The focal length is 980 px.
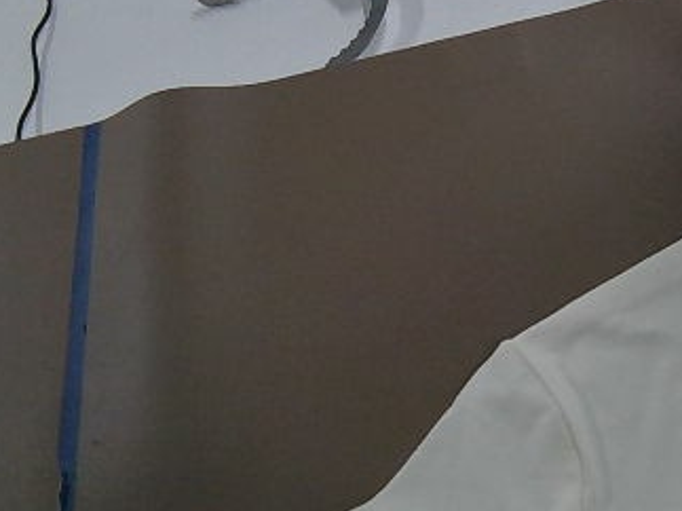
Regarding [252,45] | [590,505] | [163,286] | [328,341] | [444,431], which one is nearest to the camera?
[590,505]

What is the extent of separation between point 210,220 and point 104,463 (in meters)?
0.130

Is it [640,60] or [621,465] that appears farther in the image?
[640,60]

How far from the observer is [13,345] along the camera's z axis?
1.635 ft

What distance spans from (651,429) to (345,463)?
0.128 meters

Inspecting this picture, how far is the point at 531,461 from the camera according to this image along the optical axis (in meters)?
0.390

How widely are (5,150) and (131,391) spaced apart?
0.185 m

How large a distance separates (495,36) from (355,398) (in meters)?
0.209

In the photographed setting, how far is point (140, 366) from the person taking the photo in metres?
0.470

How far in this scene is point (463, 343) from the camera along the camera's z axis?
0.427 metres

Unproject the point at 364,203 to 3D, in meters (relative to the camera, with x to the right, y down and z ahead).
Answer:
(0.012, -0.025, 0.480)

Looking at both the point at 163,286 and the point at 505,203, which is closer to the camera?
the point at 505,203

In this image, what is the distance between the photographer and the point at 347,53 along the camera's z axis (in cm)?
66.2

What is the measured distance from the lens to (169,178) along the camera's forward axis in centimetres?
52.4

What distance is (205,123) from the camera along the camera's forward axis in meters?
0.536

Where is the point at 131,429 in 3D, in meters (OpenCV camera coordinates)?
(-0.095, 0.079, 0.454)

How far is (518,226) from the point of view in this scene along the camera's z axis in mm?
448

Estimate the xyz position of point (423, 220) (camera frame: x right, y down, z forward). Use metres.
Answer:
(0.039, -0.017, 0.465)

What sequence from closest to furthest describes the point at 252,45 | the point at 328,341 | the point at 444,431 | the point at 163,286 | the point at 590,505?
1. the point at 590,505
2. the point at 444,431
3. the point at 328,341
4. the point at 163,286
5. the point at 252,45

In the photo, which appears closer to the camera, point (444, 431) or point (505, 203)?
point (444, 431)

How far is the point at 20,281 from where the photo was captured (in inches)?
20.38

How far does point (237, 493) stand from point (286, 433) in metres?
0.032

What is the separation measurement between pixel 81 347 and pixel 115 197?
0.087 meters
